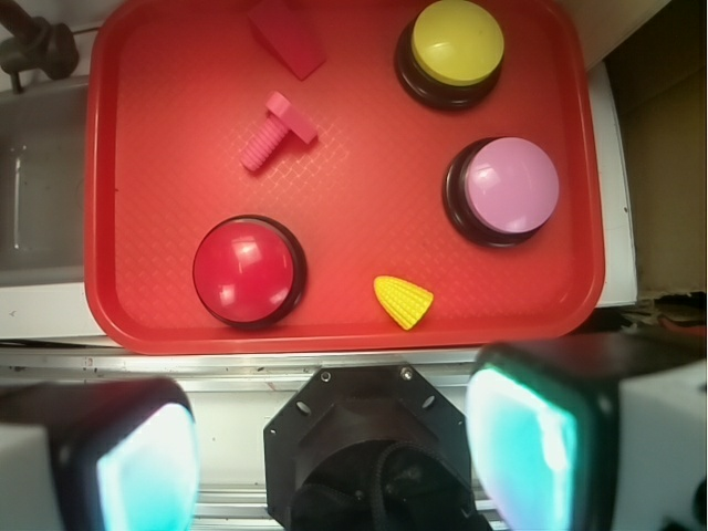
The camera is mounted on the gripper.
**Question:** the surface at (443, 413) or the surface at (97, 215) nearer to camera
**Answer:** The surface at (443, 413)

**Question:** If you stretched a string from the corn at (403, 301) straight to the pink-topped round button at (509, 187), how long would it be, in metres?
**Answer:** 0.116 m

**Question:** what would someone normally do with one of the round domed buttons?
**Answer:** They'd press it to trigger something, like a sound or a light.

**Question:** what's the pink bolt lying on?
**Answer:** the red tray

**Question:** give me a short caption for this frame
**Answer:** Push buttons and small toys on a tray

